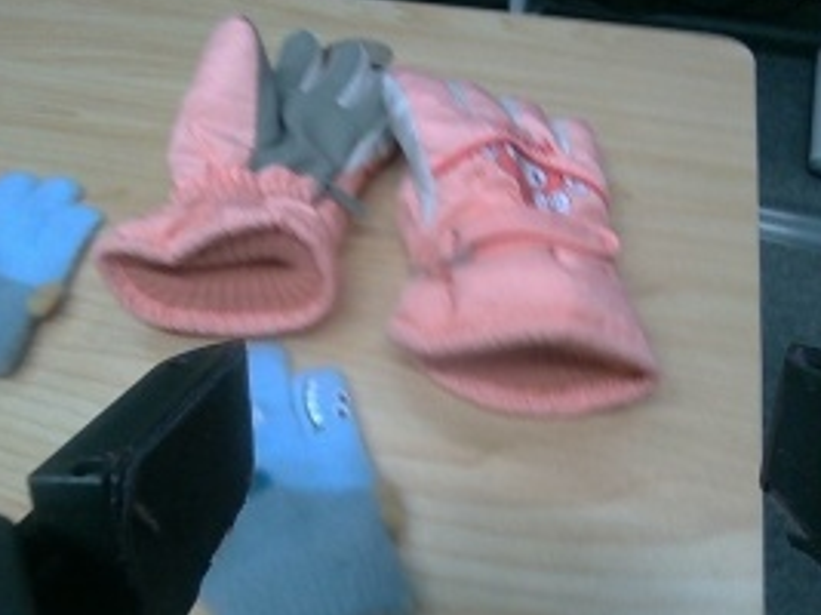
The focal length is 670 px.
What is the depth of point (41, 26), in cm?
47.2
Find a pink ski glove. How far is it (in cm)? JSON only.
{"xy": [518, 327], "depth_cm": 22.2}
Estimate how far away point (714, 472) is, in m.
0.239
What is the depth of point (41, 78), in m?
0.425
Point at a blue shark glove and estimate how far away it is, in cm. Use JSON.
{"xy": [305, 585], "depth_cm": 19.6}
